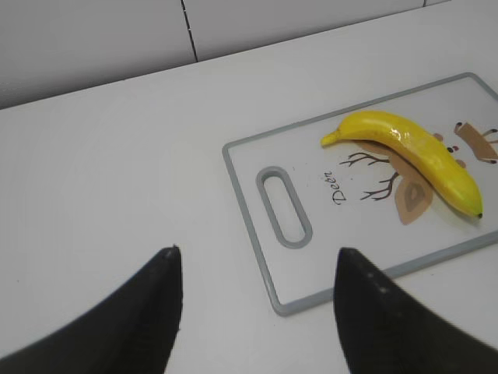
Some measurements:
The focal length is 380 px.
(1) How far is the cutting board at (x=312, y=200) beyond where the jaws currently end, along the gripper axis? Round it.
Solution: 0.30 m forward.
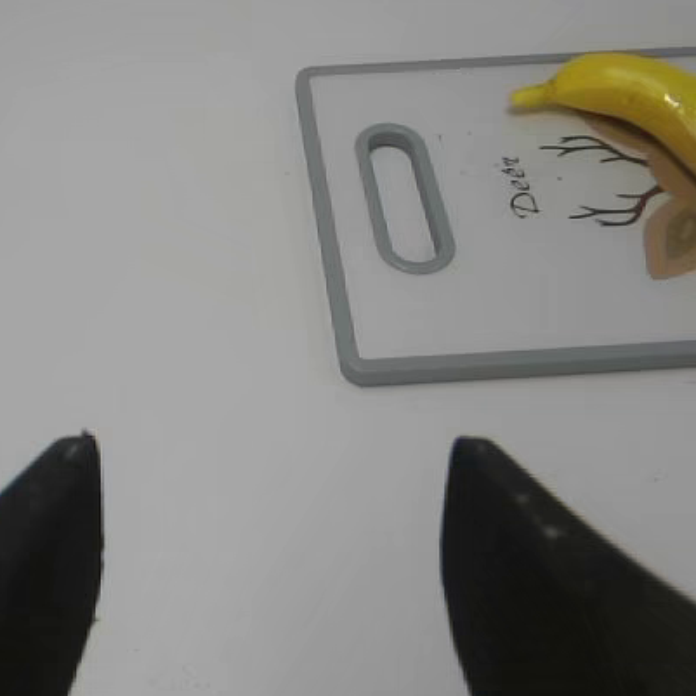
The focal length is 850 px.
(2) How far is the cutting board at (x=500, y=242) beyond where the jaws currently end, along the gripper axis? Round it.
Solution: 0.32 m forward.
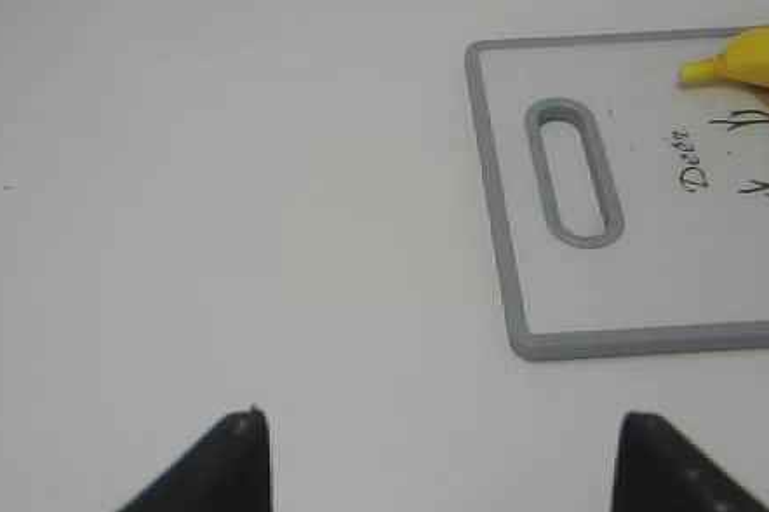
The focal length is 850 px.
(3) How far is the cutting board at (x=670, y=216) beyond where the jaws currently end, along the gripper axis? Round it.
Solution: 0.32 m forward.
